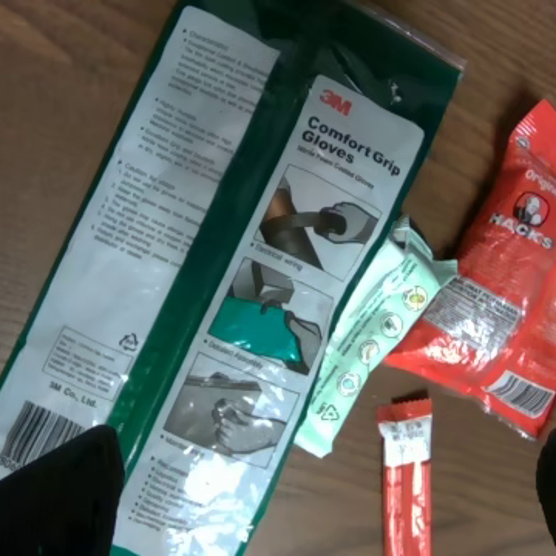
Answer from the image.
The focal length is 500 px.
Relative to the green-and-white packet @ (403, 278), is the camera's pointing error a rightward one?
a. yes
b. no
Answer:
b.
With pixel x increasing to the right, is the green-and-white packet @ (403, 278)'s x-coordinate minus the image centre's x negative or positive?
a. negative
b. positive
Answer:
b.
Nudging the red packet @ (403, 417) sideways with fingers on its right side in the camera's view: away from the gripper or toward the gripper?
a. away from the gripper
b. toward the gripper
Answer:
b.
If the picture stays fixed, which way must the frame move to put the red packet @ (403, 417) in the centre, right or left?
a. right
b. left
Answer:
a.
